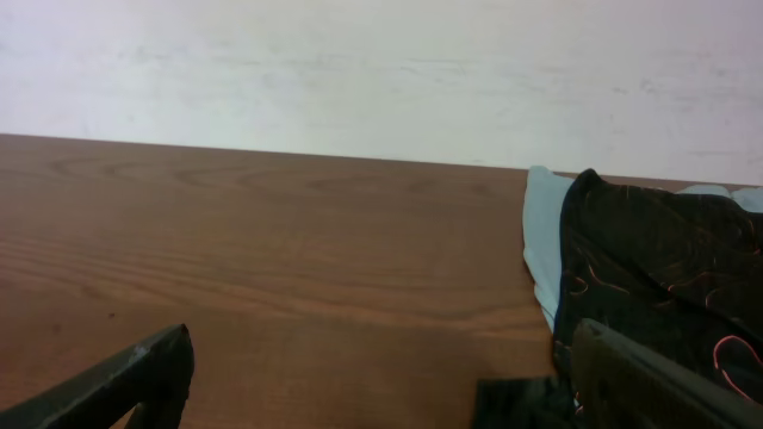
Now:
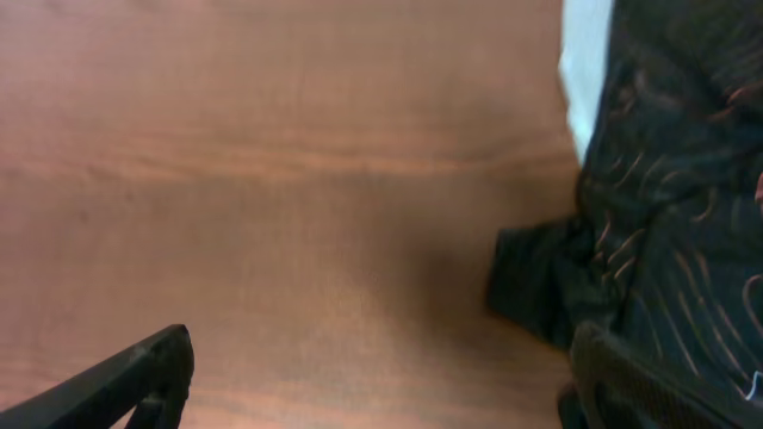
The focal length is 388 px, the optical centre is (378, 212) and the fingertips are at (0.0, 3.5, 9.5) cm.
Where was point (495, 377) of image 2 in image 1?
out of view
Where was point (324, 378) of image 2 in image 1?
out of view
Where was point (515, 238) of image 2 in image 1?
[495, 389]
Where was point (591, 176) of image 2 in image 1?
[561, 339]
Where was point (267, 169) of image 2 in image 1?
[257, 307]
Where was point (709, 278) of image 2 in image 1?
out of view
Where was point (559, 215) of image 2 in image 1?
[535, 373]
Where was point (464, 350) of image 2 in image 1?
out of view
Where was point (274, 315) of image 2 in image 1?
out of view
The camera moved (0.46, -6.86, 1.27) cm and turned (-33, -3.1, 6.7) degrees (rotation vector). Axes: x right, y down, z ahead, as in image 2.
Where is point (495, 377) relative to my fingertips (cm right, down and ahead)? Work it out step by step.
In image 1: out of view, so can't triangulate
Estimated depth ~ 23.4 cm
Right of the camera = (x - centre x) * depth / focal length = (495 - 378) * 23.4 / 388 = 7.1 cm
Down from the camera = (y - centre y) * depth / focal length = (377 - 212) * 23.4 / 388 = 10.0 cm
From the fingertips = (right, down, depth) - fingertips = (7.1, 10.0, 23.4) - (0.0, 3.5, 9.5) = (7.1, 6.5, 13.9) cm
Between the fingers? no
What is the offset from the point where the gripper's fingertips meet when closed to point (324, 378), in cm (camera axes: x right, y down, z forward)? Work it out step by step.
In image 1: out of view, so can't triangulate
Estimated depth ~ 24.3 cm
Right of the camera = (x - centre x) * depth / focal length = (324 - 378) * 24.3 / 388 = -3.4 cm
Down from the camera = (y - centre y) * depth / focal length = (378 - 212) * 24.3 / 388 = 10.4 cm
From the fingertips = (right, down, depth) - fingertips = (-3.4, 10.4, 24.3) - (0.0, 3.5, 9.5) = (-3.4, 6.9, 14.8) cm
Between the fingers? no
